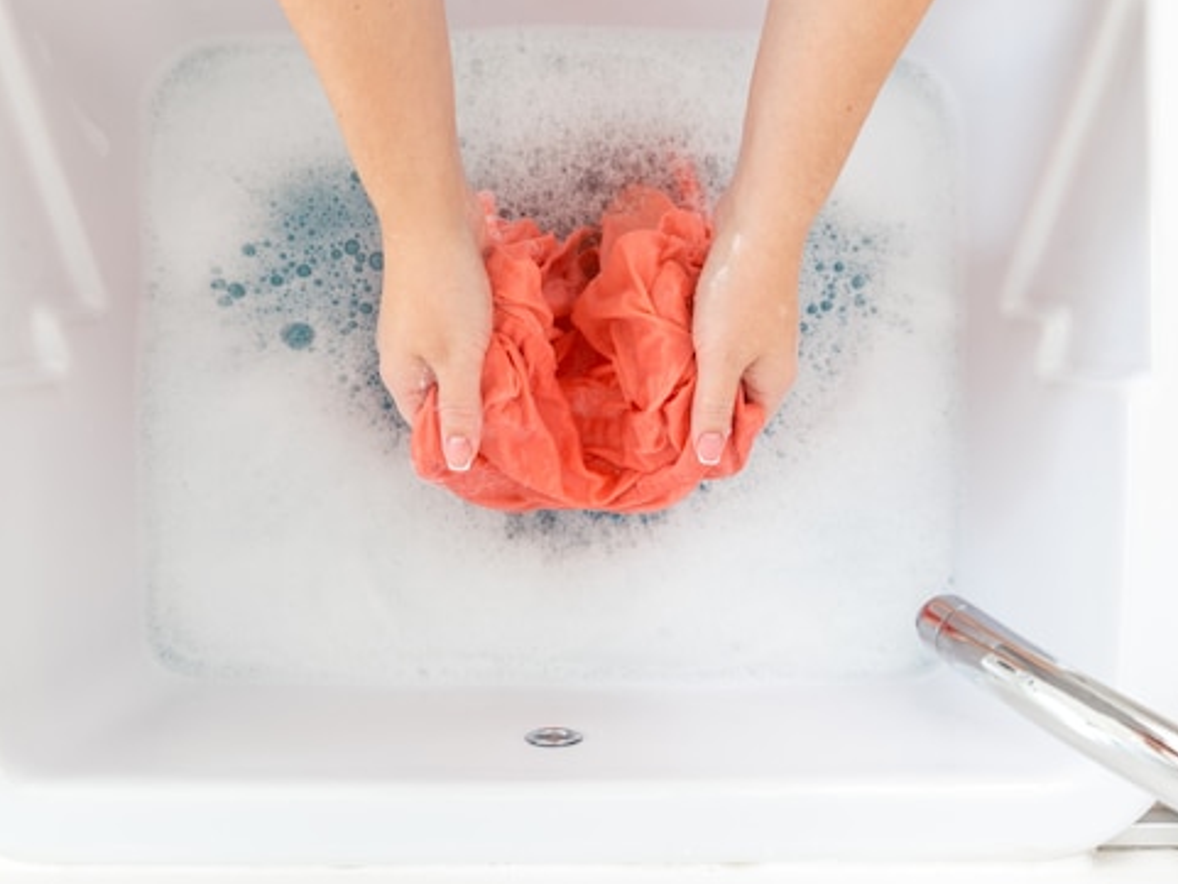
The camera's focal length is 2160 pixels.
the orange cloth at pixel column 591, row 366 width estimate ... 19.0cm
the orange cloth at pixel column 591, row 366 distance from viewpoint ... 114.0cm
